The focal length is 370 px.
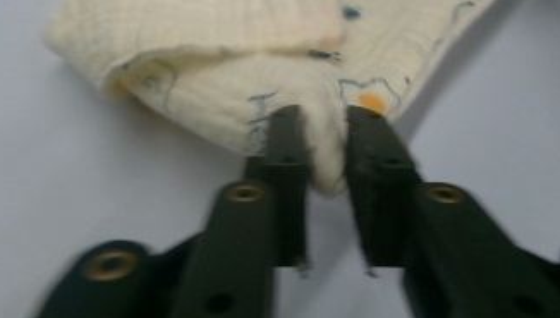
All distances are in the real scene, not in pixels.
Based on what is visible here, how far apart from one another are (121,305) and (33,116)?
0.149 metres

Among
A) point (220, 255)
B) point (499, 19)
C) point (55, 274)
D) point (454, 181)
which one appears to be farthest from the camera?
point (499, 19)

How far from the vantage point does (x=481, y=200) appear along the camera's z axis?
173 mm

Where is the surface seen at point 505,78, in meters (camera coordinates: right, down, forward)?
(0.130, -0.047, 0.206)

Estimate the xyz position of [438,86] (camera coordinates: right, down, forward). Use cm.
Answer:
(8.7, -4.0, 19.9)

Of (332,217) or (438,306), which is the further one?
(332,217)

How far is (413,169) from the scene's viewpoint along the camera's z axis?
0.265 feet

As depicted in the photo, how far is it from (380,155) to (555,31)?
0.226 m

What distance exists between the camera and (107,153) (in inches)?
6.51

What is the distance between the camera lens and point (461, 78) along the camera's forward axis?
7.99 inches

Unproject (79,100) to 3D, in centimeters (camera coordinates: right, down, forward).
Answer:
(-9.2, -2.7, 17.5)

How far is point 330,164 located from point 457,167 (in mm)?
102

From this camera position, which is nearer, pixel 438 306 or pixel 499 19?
pixel 438 306

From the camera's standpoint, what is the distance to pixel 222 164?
0.168 m

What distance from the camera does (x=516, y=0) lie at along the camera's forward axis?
0.236 meters

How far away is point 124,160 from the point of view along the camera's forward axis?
0.165 metres

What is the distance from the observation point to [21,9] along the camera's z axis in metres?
0.195

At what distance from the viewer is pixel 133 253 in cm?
6.5

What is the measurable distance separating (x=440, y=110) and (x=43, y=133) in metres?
0.190

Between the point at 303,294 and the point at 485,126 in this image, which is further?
the point at 485,126

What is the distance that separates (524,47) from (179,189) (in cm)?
21.7

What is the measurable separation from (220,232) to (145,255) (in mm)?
13

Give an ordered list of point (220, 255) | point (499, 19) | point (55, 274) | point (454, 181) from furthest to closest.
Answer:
1. point (499, 19)
2. point (454, 181)
3. point (55, 274)
4. point (220, 255)
